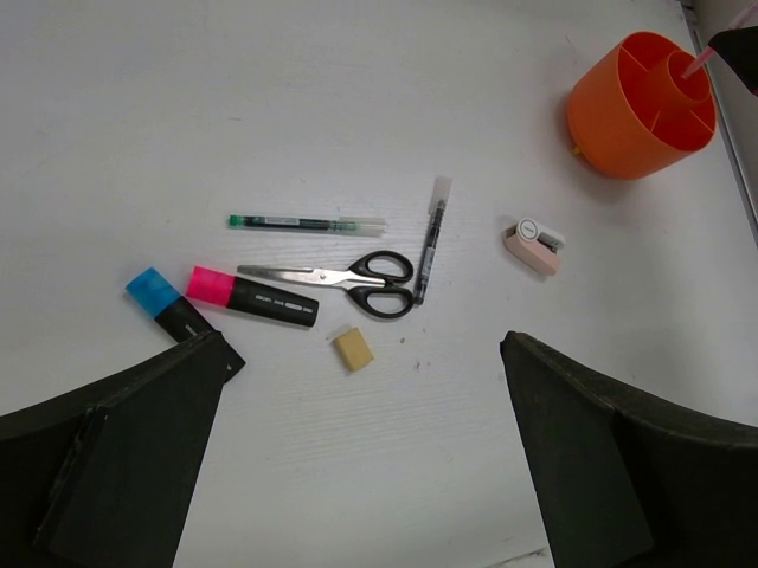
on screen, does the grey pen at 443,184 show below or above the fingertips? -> above
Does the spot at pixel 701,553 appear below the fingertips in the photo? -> yes
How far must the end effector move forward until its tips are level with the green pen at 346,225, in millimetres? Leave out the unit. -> 234
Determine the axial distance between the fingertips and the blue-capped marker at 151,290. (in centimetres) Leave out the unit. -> 13.7
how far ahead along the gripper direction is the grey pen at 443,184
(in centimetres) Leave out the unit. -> 30.7
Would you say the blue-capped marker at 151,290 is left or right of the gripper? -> left
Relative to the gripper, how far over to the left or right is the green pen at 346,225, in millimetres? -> left 26
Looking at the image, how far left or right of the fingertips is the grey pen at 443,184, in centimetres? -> right 7.1
